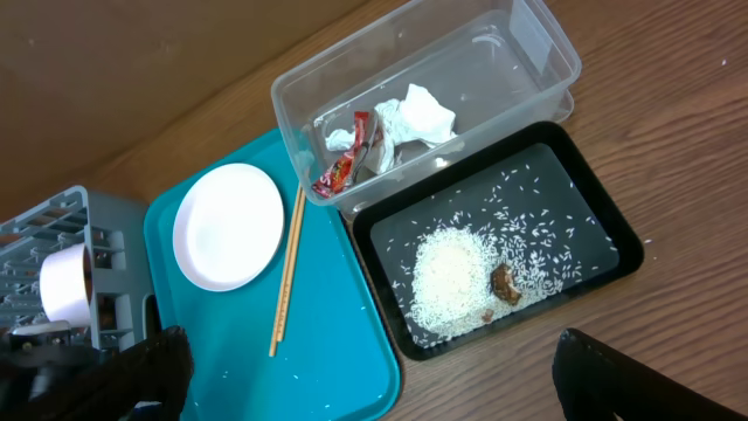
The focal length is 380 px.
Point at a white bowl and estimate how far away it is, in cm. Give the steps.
Pixel: (229, 214)
Opposite edges: (228, 165), (228, 289)
Size in pixels = 289 - 165 = 124 px
Actual size ≈ 18.6 cm
Distance = focal length · actual size / size in pixels = 380 · 18.6 / 124 = 57.0 cm
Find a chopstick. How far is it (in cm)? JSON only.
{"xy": [292, 249], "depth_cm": 52.2}
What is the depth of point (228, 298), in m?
0.535
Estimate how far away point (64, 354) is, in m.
0.290
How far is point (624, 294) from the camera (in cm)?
39.8
